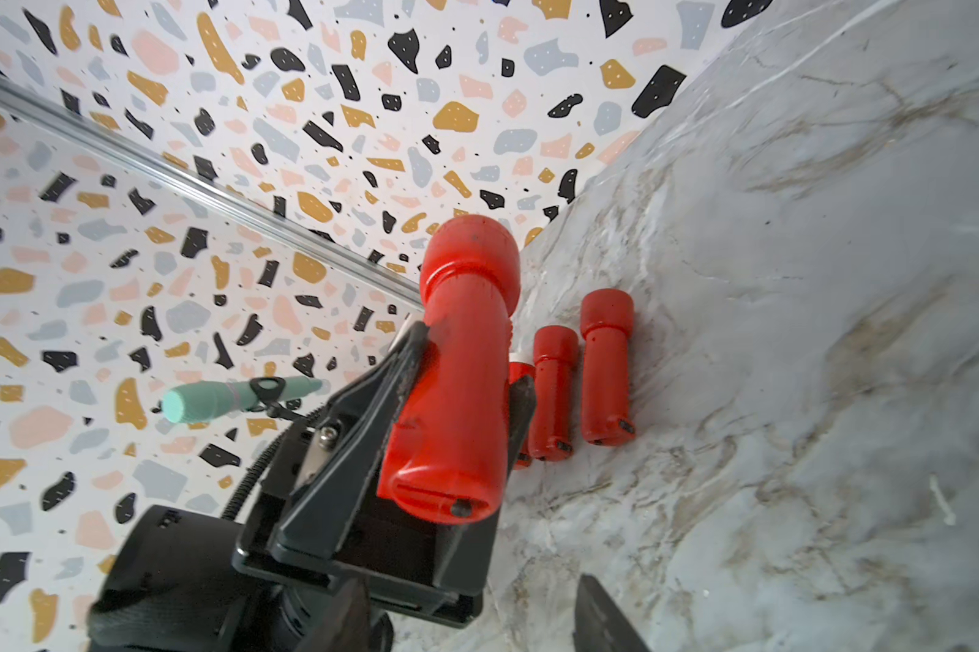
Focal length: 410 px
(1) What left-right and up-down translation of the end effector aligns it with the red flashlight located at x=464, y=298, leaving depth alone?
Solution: Left by 0.3 centimeters, up by 4.0 centimeters
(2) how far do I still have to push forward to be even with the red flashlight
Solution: 8.6 centimeters
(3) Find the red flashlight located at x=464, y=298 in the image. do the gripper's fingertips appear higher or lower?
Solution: Lower
